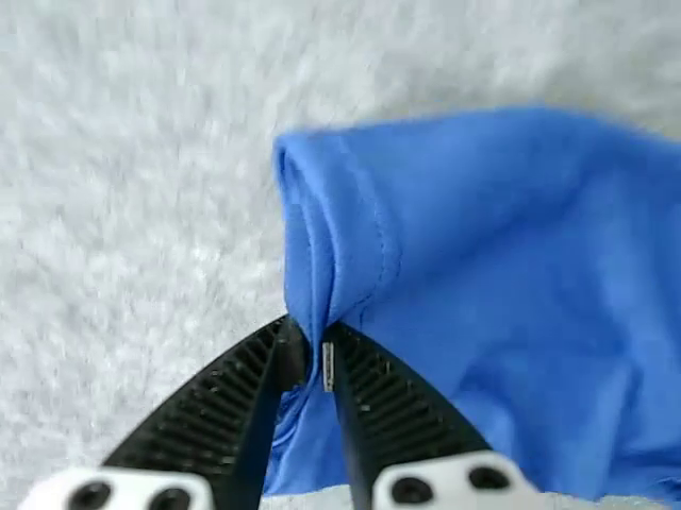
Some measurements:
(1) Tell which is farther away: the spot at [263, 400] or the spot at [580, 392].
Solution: spot at [580, 392]
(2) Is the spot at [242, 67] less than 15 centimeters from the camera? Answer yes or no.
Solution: no
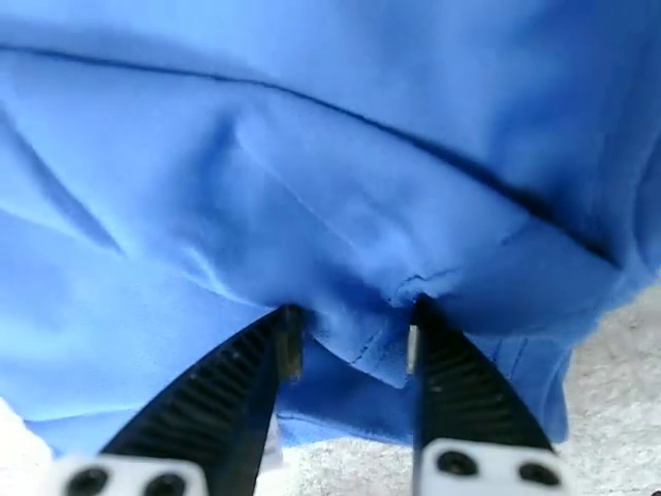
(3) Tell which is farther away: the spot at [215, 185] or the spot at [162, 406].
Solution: spot at [215, 185]
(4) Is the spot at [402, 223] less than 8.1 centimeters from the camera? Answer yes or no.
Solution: no
